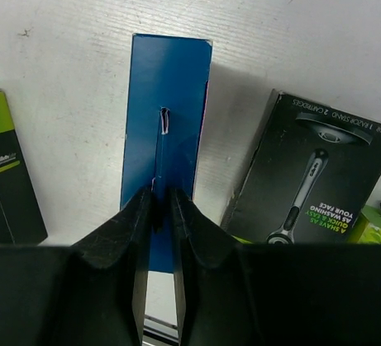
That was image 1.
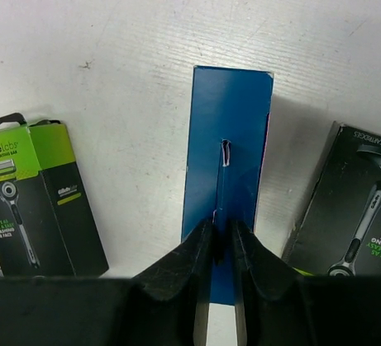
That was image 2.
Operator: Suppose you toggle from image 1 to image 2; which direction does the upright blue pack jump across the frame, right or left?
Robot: Right
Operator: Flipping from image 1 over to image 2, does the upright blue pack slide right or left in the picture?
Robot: Right
